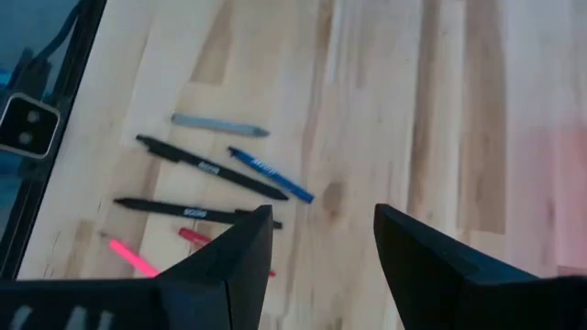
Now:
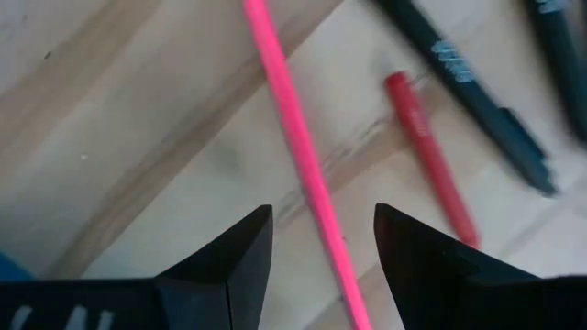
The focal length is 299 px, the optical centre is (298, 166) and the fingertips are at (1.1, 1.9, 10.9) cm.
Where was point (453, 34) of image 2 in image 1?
[193, 201]
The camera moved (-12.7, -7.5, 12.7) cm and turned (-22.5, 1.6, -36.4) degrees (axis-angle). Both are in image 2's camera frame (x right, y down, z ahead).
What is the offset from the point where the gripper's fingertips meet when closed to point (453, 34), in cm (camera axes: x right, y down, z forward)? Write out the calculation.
In image 1: (193, 201)
Lens distortion: small
Without the rotation = (193, 201) rotated by (22.5, -1.6, 36.4) degrees = (214, 9)
Parallax in x = 214 − 453 = -239 px
Pixels from centre = 214 − 298 = -84 px
Depth = (focal length × move right − pixels from centre × move ahead) ÷ parallax = (299 × (-12.7) − (-84) × 12.7) ÷ (-239) = (-3797.3 − (-1066.8)) ÷ (-239) = -2730.5 ÷ (-239) = 11.4 cm
Right of the camera = (x − centre x) × depth ÷ focal length = (453 − 298) × 11.4 ÷ 299 = 5.9 cm
Down from the camera = (y − centre y) × depth ÷ focal length = (34 − 166) × 11.4 ÷ 299 = -5.0 cm
From the fingertips = (right, down, depth) − fingertips = (5.9, -5.0, 11.4) − (1.1, 1.9, 10.9) = (4.8, -6.9, 0.5) cm
Between the fingers? no
